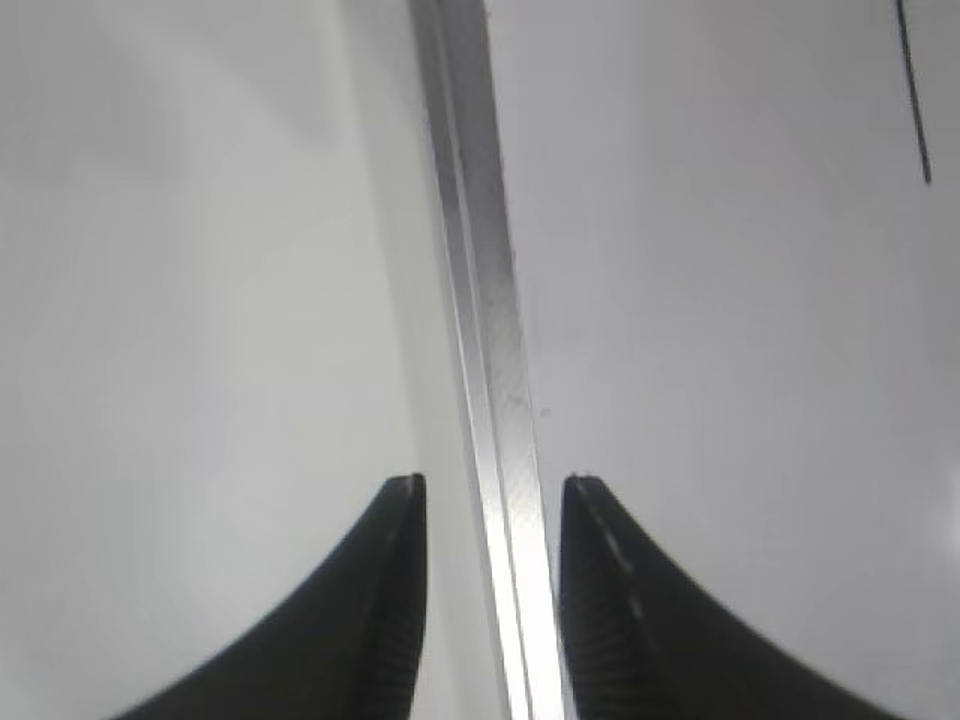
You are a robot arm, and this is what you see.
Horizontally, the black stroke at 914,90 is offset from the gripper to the right.
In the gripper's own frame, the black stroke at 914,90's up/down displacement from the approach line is 6.5 centimetres up.
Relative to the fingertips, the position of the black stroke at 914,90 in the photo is higher.
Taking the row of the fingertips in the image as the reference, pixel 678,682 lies below it.
